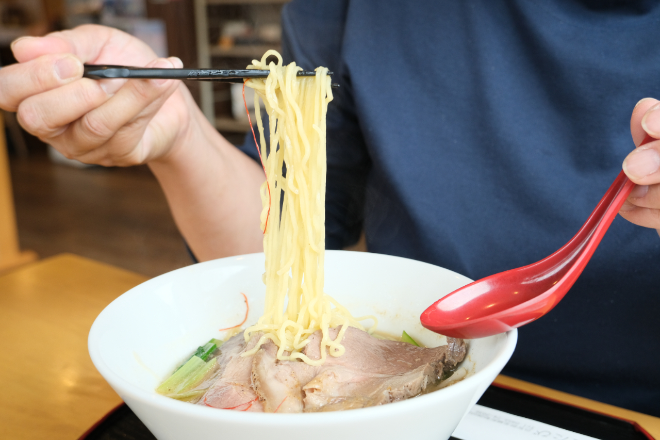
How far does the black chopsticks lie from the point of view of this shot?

12.9 inches.

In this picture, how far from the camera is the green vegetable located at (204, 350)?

15.0 inches.

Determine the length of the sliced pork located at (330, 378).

4.9 inches.

